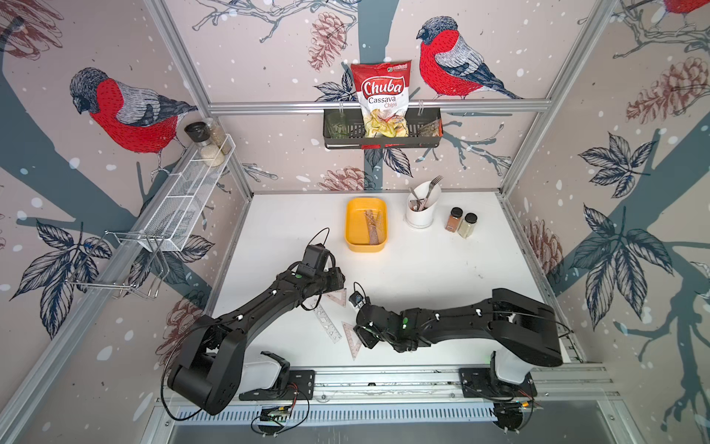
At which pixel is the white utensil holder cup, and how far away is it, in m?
(422, 202), 1.070 m
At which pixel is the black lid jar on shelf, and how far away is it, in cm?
(199, 132), 78.8 cm
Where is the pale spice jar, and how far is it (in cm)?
(465, 229), 102.7 cm
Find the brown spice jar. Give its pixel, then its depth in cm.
(454, 218), 102.8 cm
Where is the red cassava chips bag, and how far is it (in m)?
(382, 88), 0.817 m
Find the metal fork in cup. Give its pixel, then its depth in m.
(433, 182), 1.020 m
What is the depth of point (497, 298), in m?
0.482
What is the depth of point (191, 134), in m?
0.797
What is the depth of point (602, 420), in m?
0.702
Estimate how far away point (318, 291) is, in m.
0.745
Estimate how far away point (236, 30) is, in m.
0.790
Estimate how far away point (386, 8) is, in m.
0.764
